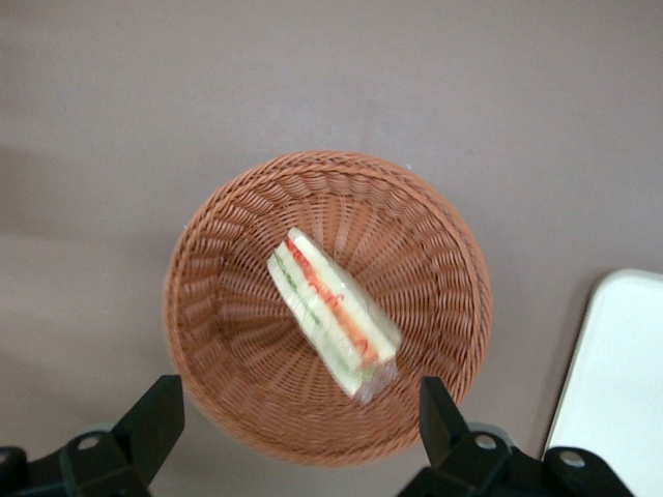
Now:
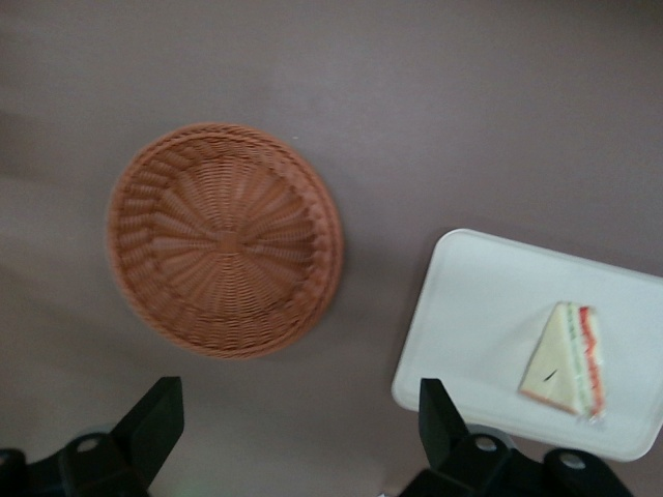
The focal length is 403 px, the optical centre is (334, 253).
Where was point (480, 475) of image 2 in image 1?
on the gripper
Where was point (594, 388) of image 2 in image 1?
out of view
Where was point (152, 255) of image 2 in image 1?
[220, 329]
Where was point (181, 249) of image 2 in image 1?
[259, 319]
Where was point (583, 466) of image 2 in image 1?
on the gripper
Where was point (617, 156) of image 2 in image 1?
out of view
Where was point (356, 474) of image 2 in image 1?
out of view
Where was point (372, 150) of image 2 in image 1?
[509, 178]
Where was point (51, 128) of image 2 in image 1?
[78, 169]
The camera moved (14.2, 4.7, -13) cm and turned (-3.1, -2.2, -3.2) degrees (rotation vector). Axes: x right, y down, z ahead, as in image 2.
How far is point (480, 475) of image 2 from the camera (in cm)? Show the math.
Match in image 1: it moves with the camera, so can't triangulate
Estimated depth ≈ 9.1 cm
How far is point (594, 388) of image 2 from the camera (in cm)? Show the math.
Match in image 1: out of view, so can't triangulate
Estimated depth ≈ 47.3 cm
